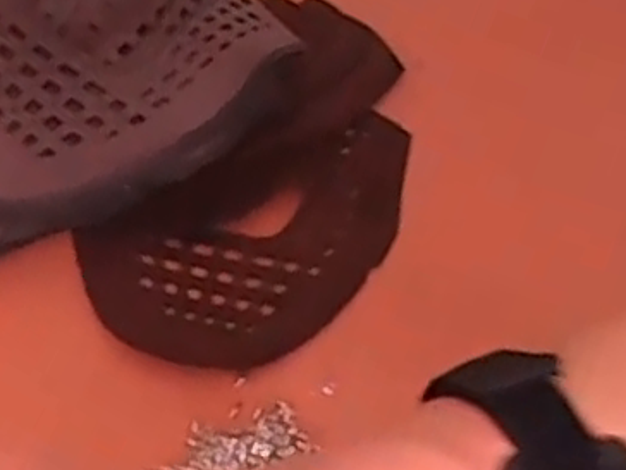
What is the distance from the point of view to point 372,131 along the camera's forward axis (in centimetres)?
67.3

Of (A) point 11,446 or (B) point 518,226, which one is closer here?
(A) point 11,446

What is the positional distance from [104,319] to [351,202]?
0.164 meters

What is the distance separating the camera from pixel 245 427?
1.731 ft

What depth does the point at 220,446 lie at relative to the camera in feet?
1.679

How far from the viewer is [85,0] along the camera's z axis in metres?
0.592

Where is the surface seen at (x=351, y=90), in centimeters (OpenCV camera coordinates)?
(2.5, -9.5, 69.9)

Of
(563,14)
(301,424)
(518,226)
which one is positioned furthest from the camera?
(518,226)

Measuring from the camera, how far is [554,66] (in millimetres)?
1525

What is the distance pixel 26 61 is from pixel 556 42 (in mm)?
1055

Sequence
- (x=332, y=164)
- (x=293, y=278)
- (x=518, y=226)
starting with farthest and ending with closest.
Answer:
(x=518, y=226)
(x=332, y=164)
(x=293, y=278)

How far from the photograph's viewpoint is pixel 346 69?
2.285ft

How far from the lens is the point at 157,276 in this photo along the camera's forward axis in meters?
0.581

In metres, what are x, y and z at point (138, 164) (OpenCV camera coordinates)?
(-0.094, -0.038, 0.568)

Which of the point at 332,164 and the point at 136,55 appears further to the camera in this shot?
the point at 332,164

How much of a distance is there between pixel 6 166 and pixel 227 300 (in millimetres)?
138

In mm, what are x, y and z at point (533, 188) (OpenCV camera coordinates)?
(360, -78, 1792)

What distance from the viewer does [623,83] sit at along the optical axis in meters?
1.554

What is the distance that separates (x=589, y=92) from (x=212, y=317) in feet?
3.720

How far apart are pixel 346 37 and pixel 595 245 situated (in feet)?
4.174

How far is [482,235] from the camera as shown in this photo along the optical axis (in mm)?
1860

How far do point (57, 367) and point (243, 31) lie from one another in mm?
215

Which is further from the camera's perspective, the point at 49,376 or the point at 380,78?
the point at 380,78
